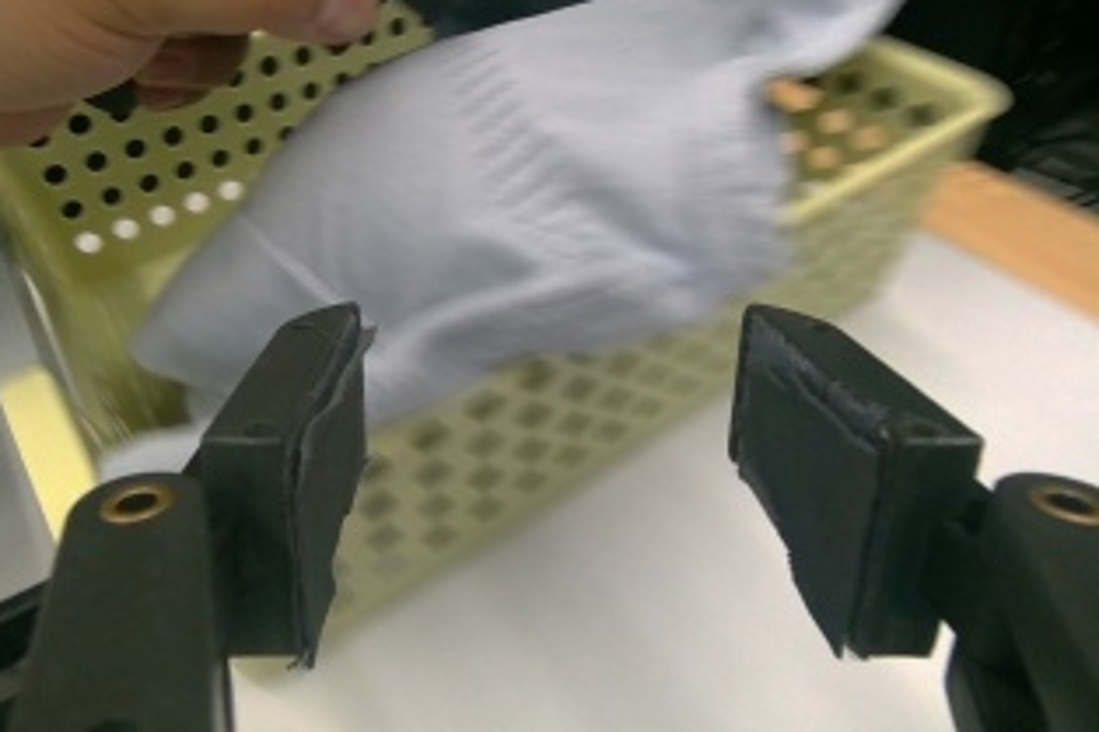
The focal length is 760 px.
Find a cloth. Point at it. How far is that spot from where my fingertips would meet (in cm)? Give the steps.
Where the fingertips would meet: pixel (545, 355), depth ≈ 11.2 cm
Cloth: pixel (526, 194), depth ≈ 15.3 cm
Ahead = object depth - fingertip depth = 15.3 - 11.2 = 4.1 cm
Right of the fingertips ≈ 0.0 cm
Down from the fingertips ≈ -3.0 cm
Distance = √(ahead² + right² + down²) = √(4.1² + 0.0² + (-3.0)²) = 5.1 cm
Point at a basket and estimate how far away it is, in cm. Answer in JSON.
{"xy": [85, 208], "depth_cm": 29.8}
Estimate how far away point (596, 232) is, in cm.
15.1
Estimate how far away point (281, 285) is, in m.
0.178
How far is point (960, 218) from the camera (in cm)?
35.7
